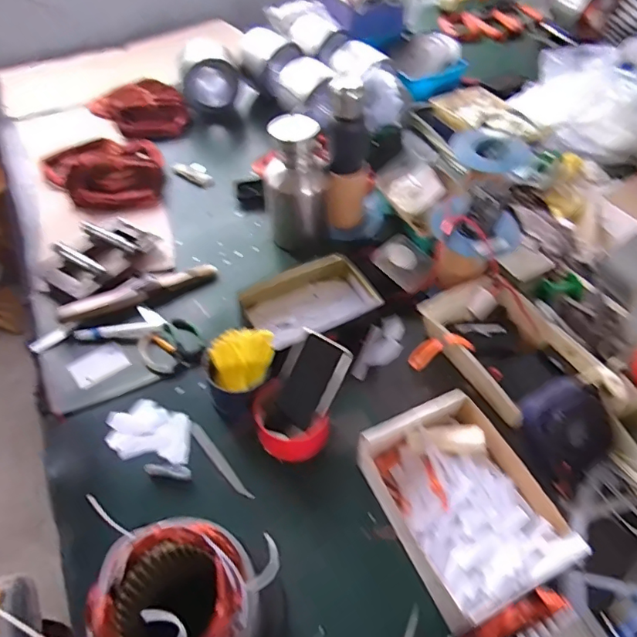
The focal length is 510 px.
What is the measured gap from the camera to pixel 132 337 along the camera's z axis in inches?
34.54

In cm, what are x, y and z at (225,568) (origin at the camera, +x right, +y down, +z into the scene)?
(-9.0, 24.3, 51.0)

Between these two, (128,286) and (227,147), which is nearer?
(128,286)

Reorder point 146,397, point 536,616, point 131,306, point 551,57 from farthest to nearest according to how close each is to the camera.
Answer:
point 551,57
point 131,306
point 146,397
point 536,616

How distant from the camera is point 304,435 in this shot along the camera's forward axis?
0.716m

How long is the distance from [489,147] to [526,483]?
66.7cm

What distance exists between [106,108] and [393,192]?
0.809 m

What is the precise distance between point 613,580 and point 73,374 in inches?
32.58

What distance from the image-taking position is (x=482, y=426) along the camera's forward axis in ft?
2.395

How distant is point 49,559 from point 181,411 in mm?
791

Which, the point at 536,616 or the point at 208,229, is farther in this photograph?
the point at 208,229

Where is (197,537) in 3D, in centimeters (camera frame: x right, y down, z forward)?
(-12.1, 21.7, 52.0)

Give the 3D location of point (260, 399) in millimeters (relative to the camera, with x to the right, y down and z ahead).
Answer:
(-85, 119, 759)

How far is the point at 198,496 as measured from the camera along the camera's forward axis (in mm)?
724

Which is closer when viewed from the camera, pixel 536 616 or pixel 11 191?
pixel 536 616

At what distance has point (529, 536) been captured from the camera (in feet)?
2.107

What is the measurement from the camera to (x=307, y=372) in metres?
0.747

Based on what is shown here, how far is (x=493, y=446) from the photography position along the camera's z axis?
71.6cm

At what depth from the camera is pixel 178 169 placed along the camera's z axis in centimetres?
118.1

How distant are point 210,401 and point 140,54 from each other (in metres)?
1.171

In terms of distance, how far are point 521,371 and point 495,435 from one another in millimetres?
192

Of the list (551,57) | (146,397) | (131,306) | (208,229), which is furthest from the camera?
(551,57)

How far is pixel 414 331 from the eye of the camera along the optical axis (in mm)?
910
